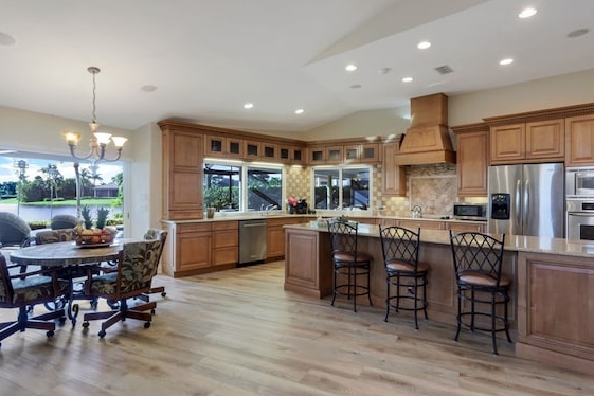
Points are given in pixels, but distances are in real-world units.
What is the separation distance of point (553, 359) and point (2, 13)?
5.59 m

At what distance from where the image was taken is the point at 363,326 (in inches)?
129

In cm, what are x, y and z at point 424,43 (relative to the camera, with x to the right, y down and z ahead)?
(152, -184, 374)

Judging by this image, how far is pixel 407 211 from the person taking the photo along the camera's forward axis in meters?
6.35

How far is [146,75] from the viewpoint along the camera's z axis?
4.32m

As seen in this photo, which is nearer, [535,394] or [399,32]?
[535,394]

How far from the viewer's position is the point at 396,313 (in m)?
3.61

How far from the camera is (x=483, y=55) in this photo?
404cm

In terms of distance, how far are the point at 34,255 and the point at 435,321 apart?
408cm

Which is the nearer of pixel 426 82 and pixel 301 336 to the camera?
pixel 301 336

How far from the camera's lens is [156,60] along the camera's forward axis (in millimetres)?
4019

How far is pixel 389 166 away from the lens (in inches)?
251

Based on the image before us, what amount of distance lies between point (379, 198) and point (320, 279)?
304 centimetres

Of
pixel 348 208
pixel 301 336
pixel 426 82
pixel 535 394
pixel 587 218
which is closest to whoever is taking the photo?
pixel 535 394

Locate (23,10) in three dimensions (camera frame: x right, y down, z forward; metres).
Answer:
(-2.45, -1.69, 2.98)

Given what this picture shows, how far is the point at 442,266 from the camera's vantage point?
340cm

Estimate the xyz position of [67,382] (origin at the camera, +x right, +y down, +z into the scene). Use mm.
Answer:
(-1658, 1338, 2372)

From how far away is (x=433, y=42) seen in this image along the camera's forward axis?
3718 millimetres

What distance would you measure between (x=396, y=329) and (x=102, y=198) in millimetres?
5963

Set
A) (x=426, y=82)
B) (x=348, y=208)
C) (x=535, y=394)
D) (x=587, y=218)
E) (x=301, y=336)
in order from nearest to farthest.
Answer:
1. (x=535, y=394)
2. (x=301, y=336)
3. (x=587, y=218)
4. (x=426, y=82)
5. (x=348, y=208)

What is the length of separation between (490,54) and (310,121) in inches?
149

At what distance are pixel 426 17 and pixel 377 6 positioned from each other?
556mm

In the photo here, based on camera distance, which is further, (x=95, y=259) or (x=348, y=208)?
(x=348, y=208)
